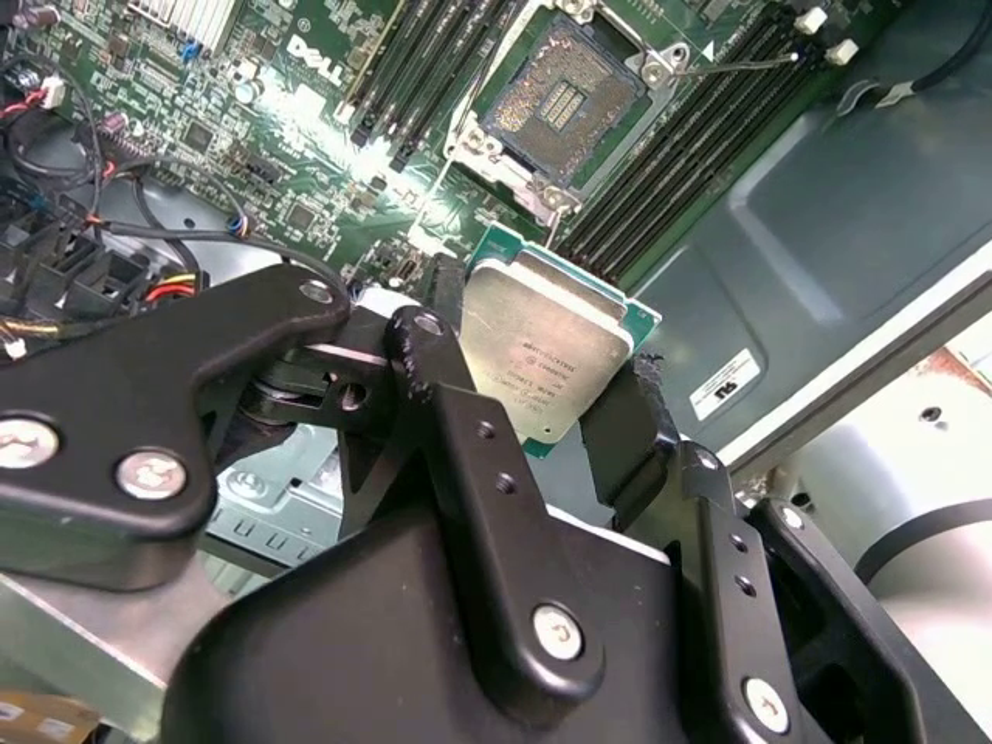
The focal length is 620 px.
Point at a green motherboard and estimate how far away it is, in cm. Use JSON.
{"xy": [380, 130], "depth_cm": 28.7}
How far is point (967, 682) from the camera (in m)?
0.273
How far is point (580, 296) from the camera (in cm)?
14.4
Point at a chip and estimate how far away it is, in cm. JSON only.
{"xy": [574, 92], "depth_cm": 27.5}
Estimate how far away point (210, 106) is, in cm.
28.4
